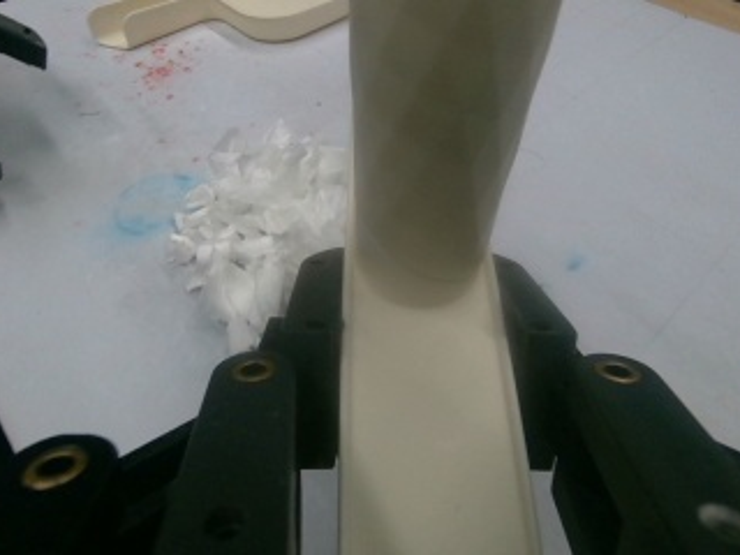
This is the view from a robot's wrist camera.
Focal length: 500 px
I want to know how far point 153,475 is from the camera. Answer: 0.066m
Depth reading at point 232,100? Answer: 0.319m
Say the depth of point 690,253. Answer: 0.240m
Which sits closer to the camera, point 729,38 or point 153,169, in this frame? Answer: Point 153,169
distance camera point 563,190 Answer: 0.266m
